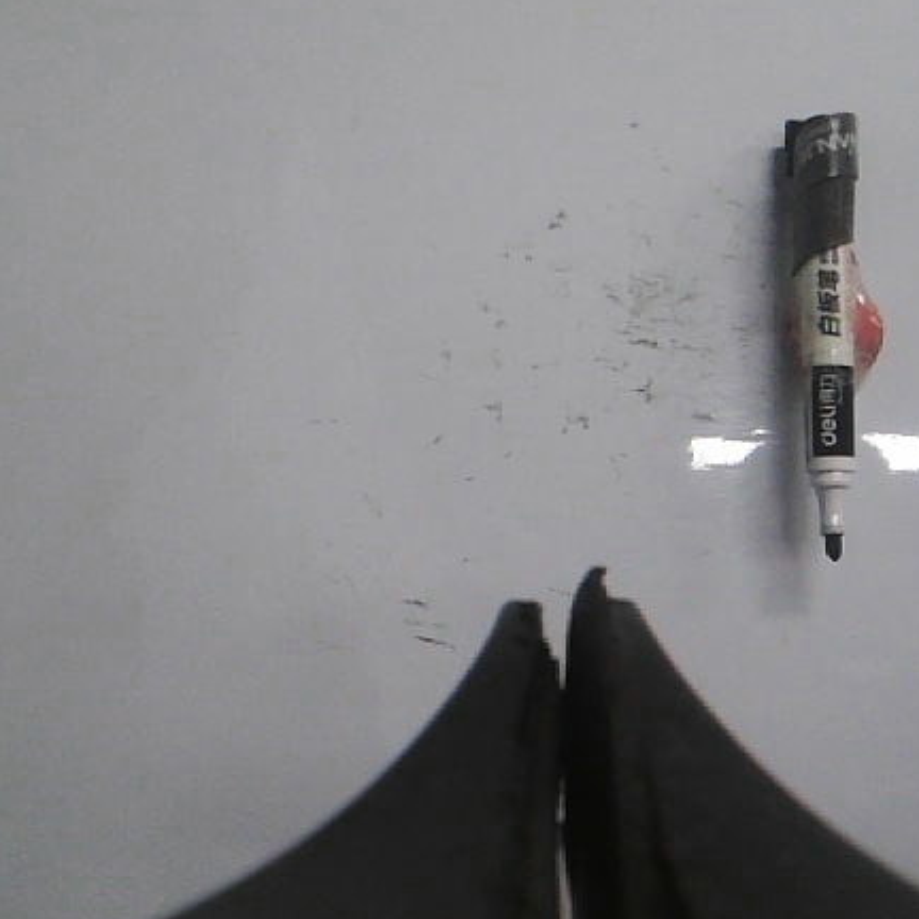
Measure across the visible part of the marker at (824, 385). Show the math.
True span ≈ 13.7 cm
Edges: (820, 116), (827, 554)
Span in the image = √((827 - 820)² + (554 - 116)²) = 438 px
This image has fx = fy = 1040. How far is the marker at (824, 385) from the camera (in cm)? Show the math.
Distance from the camera = focal length × true span / span in the image = 1040 × 13.7 / 438 = 32.5 cm
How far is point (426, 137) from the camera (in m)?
0.357
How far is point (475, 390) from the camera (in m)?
0.351
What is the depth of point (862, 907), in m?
0.063
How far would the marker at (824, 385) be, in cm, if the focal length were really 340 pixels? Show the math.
Distance from the camera = focal length × true span / span in the image = 340 × 13.7 / 438 = 10.6 cm
